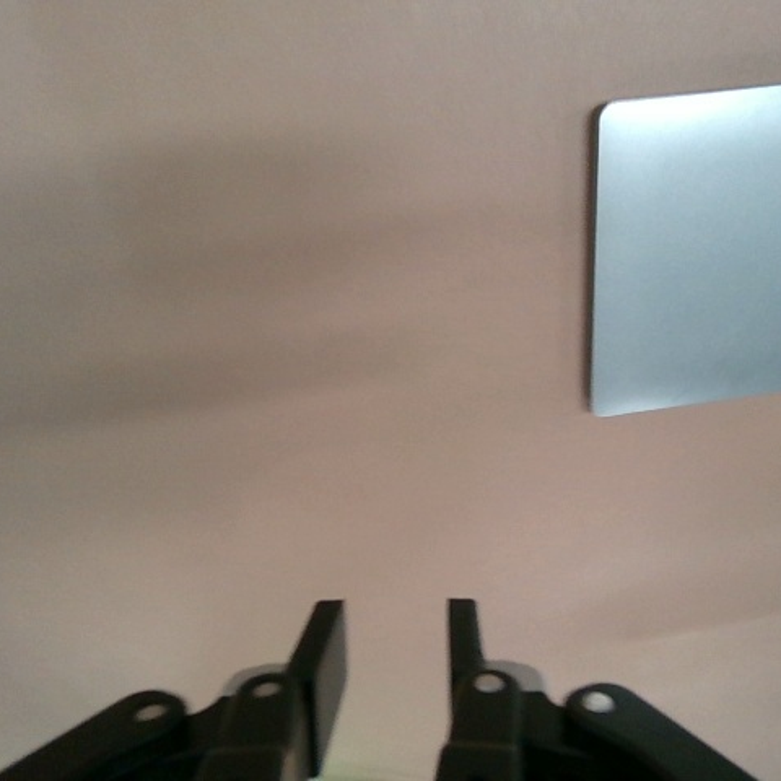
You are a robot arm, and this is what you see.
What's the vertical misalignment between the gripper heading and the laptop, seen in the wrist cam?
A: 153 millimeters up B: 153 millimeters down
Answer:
A
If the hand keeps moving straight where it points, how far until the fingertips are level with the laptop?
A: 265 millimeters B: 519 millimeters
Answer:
A
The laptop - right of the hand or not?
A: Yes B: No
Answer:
A
